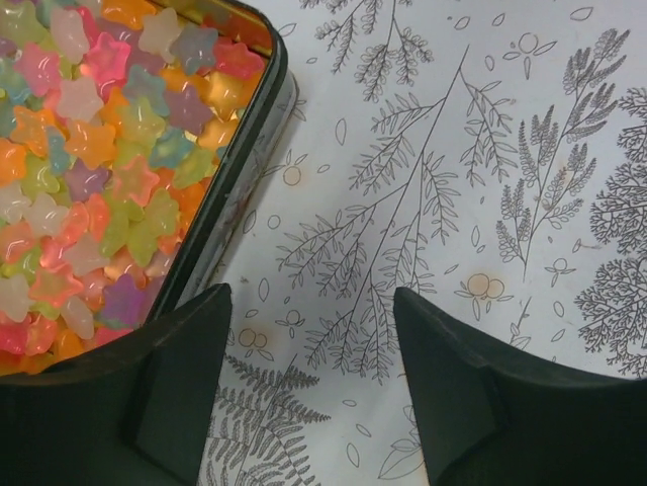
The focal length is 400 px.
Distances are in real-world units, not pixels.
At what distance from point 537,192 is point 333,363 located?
4.72 inches

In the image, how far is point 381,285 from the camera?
0.596 feet

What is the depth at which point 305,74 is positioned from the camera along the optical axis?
6.91 inches

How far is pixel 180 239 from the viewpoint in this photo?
0.17 metres

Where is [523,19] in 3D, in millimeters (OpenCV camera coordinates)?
(89, -97, 167)

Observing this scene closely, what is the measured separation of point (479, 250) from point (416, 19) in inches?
4.12

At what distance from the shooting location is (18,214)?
0.18 metres

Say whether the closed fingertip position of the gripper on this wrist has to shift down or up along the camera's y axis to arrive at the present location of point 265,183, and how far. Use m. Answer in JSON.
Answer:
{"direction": "up", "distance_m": 0.047}

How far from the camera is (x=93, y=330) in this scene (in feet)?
0.59

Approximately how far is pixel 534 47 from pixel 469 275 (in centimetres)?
10.2

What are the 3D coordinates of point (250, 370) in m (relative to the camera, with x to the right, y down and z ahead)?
(-0.031, 0.059, 0.189)

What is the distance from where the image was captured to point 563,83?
0.17 m

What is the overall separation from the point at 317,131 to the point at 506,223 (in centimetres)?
9.4

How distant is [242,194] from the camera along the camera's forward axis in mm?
167

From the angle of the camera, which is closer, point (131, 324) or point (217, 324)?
point (217, 324)

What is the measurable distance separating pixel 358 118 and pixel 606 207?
11.5 cm

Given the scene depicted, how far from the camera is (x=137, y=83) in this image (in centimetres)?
16.8

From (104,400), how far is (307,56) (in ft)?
0.52

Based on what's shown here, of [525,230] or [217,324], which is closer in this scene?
[217,324]

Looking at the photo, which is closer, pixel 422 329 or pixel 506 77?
pixel 422 329

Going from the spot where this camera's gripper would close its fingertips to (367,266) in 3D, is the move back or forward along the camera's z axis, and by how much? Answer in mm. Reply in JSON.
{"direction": "forward", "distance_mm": 32}

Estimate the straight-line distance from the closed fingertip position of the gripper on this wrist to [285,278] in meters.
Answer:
0.04

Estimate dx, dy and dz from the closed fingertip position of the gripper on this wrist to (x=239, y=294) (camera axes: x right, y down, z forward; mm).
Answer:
(-35, 4, 37)

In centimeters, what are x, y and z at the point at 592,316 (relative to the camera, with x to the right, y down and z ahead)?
(12.5, 3.1, 17.6)

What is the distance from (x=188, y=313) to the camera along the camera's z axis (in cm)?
11.1

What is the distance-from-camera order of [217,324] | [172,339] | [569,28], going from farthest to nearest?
1. [569,28]
2. [217,324]
3. [172,339]

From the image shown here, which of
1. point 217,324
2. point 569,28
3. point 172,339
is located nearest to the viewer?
point 172,339
